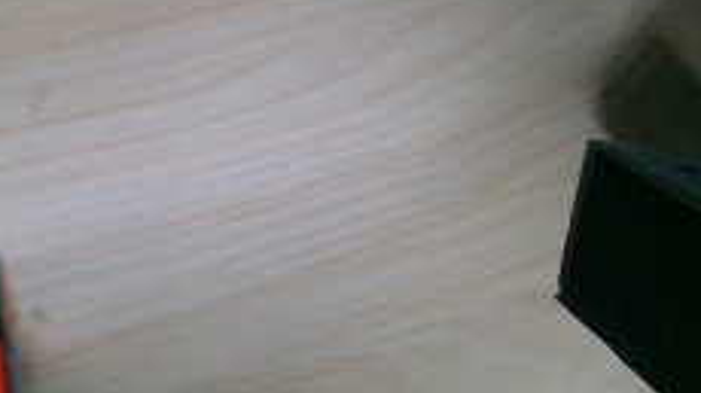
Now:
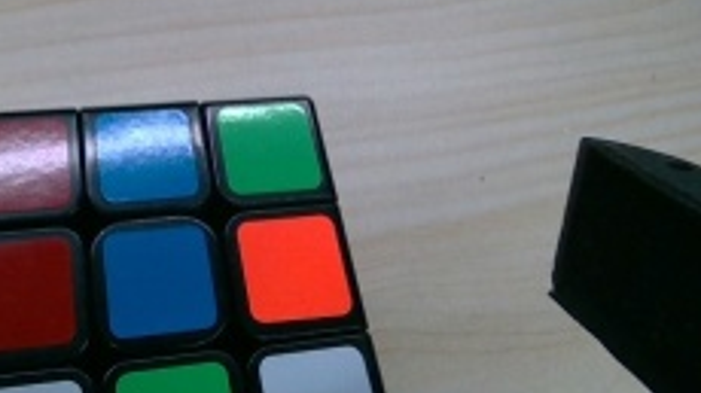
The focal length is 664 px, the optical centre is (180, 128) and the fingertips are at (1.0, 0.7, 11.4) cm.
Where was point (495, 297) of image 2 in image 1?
[223, 366]
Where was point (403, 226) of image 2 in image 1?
[151, 318]
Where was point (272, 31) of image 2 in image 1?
[53, 167]
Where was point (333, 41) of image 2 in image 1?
[103, 169]
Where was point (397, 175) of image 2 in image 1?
[149, 276]
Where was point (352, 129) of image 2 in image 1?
[114, 242]
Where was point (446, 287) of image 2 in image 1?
[184, 363]
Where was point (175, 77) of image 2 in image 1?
out of view
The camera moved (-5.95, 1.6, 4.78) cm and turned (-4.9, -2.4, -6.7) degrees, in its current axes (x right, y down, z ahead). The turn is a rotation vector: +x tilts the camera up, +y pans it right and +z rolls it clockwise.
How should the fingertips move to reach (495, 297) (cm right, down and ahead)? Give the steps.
Same point in image 1: (223, 366)
Lens distortion: small
Corrected for the turn = (223, 366) rotated by (4.9, 2.4, 6.7) degrees = (225, 309)
Disparity in x = 225 - 495 = -270 px
Pixels from centre = 225 - 180 = 45 px
Depth = (focal length × move right - pixels from centre × move ahead) / disparity = (664 × (-5.95) - 45 × 4.78) / (-270) = (-3950.8 - 215.1) / (-270) = -4165.9 / (-270) = 15.4 cm
Right of the camera = (x - centre x) × depth / focal length = (495 - 180) × 15.4 / 664 = 7.3 cm
Down from the camera = (y - centre y) × depth / focal length = (297 - 128) × 15.4 / 664 = 3.9 cm
From the fingertips = (right, down, depth) - fingertips = (7.3, 3.9, 15.4) - (1.0, 0.7, 11.4) = (6.3, 3.2, 4.0) cm
Between the fingers? no
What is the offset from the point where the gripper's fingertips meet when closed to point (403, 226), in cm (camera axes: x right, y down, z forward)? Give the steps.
Same point in image 1: (151, 318)
Lens distortion: small
Corrected for the turn = (151, 318) rotated by (4.9, 2.4, 6.7) degrees = (161, 255)
Disparity in x = 161 - 403 = -242 px
Pixels from centre = 161 - 180 = -19 px
Depth = (focal length × move right - pixels from centre × move ahead) / disparity = (664 × (-5.95) - (-19) × 4.78) / (-242) = (-3950.8 - (-90.82)) / (-242) = -3859.98 / (-242) = 16.0 cm
Right of the camera = (x - centre x) × depth / focal length = (403 - 180) × 16.0 / 664 = 5.4 cm
Down from the camera = (y - centre y) × depth / focal length = (226 - 128) × 16.0 / 664 = 2.4 cm
From the fingertips = (right, down, depth) - fingertips = (5.4, 2.4, 16.0) - (1.0, 0.7, 11.4) = (4.4, 1.7, 4.6) cm
Between the fingers? no
